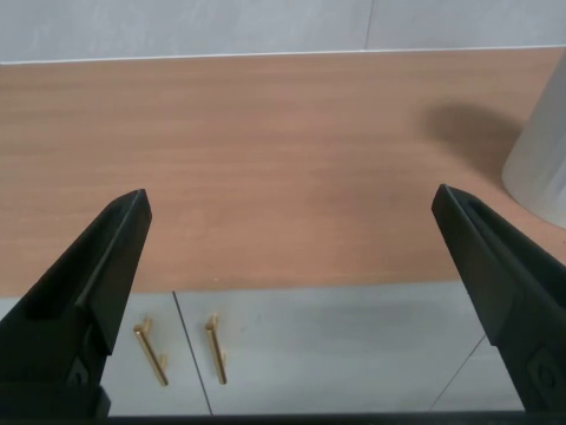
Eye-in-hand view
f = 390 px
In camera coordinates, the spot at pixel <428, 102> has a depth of 25.5 inches.
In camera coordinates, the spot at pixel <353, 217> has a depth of 16.9 inches.
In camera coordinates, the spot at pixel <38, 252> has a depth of 15.0 inches.
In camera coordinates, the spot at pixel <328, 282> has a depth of 14.3 inches.
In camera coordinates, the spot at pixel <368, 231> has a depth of 16.3 inches.
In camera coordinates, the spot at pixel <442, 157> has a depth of 20.6 inches.
